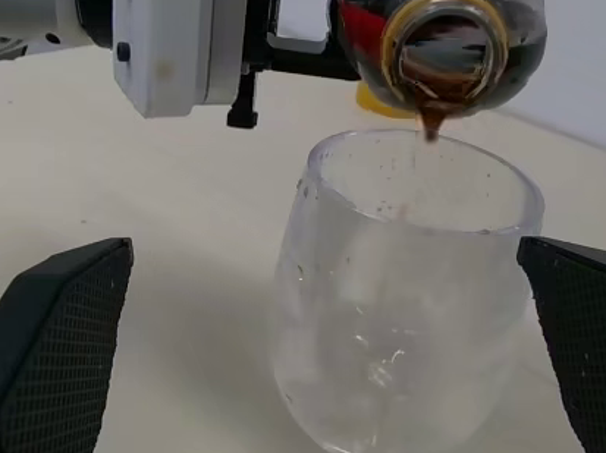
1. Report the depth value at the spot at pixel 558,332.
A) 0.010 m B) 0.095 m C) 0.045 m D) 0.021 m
B
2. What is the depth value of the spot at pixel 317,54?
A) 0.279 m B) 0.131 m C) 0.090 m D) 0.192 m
D
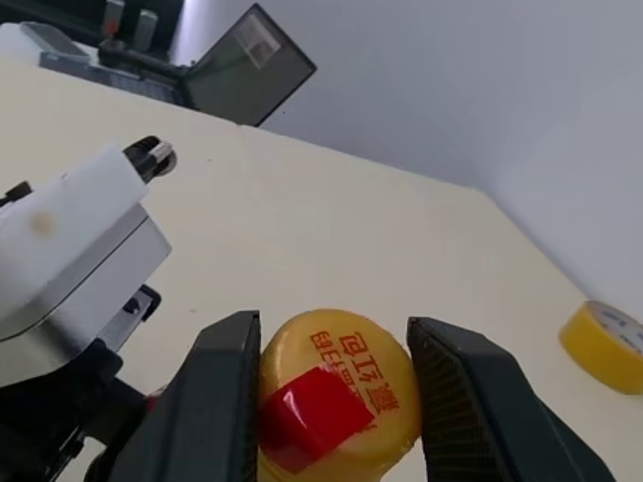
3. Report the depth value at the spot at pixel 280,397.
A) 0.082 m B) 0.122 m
A
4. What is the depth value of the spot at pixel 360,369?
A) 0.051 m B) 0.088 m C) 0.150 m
B
